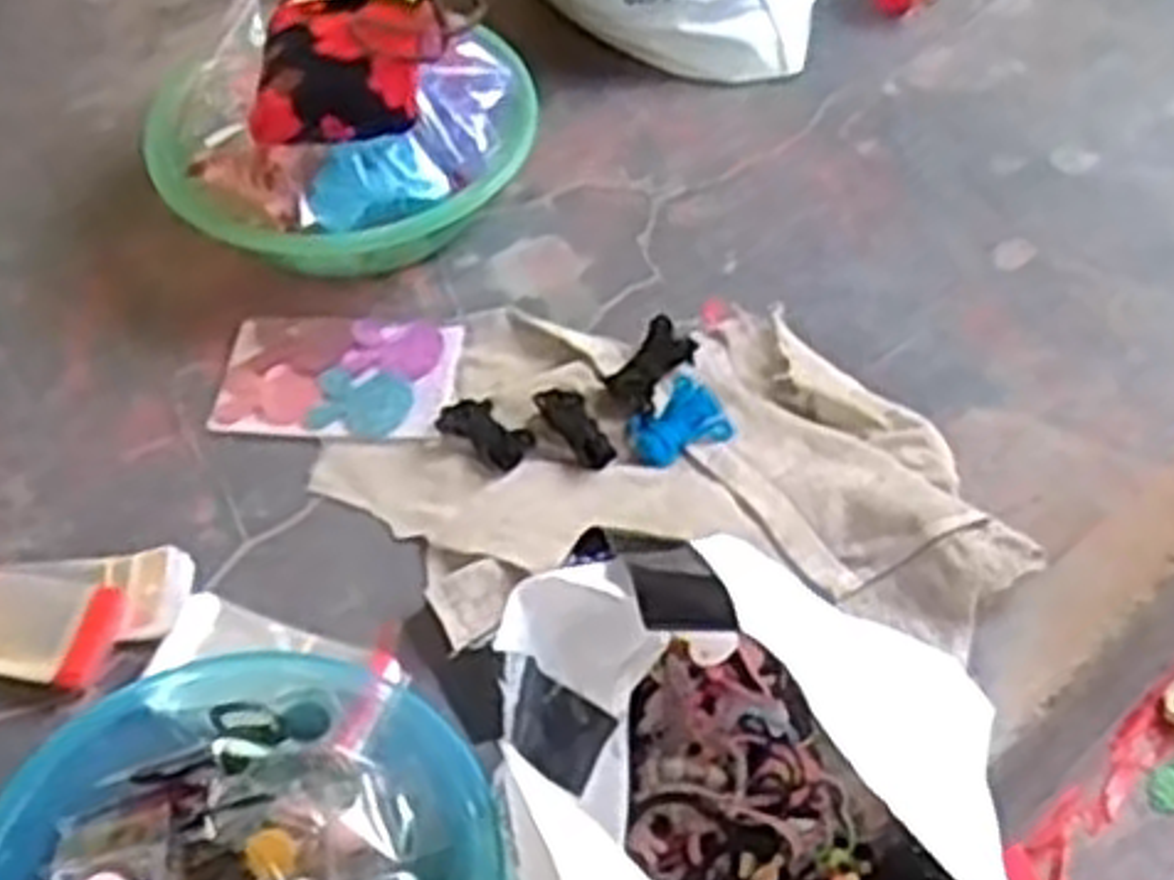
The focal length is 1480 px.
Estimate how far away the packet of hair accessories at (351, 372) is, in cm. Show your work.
Edge pixels: (222, 375), (455, 385)
Real size ≈ 13.9 cm
Apparent size = √((455 - 222)² + (385 - 375)²) = 233 px
Depth = focal length × real size / apparent size = 1480 × 13.9 / 233 = 88.3 cm
